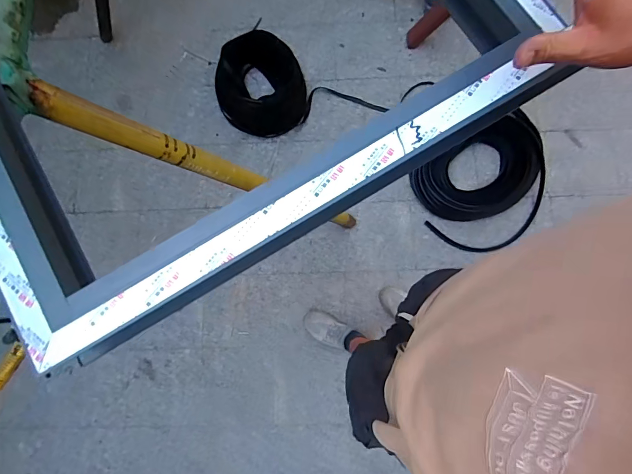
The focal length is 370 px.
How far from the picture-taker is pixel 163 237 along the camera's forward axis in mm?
1683

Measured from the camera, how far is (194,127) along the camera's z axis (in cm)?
169.1

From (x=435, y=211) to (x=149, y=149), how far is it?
3.908 ft

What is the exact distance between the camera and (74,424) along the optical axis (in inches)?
57.78

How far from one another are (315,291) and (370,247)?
29.7 centimetres

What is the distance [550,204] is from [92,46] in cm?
228.9

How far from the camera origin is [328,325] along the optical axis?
1.45m

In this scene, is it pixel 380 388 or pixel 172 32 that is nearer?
pixel 380 388

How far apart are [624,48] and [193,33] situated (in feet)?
6.32

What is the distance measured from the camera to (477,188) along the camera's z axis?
1.61 m

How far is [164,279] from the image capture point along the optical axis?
40.1 centimetres

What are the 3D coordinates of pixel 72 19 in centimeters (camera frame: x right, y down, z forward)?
(-121.2, -108.3, 184.8)

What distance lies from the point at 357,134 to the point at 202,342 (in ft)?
3.59

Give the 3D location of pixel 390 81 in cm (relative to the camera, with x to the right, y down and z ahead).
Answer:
(34.4, -71.5, 170.5)

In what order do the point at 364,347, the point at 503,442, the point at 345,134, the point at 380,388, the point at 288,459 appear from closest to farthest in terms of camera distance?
1. the point at 503,442
2. the point at 380,388
3. the point at 364,347
4. the point at 288,459
5. the point at 345,134

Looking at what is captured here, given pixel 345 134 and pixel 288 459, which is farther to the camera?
pixel 345 134

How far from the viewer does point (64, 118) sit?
631 mm

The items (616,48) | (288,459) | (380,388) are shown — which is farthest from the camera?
(288,459)

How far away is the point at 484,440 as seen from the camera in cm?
24.5

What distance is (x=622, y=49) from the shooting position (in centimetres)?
32.8

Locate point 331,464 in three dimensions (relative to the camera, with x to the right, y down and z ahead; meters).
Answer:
(0.057, 0.868, 1.416)

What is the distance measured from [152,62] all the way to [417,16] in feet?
4.37
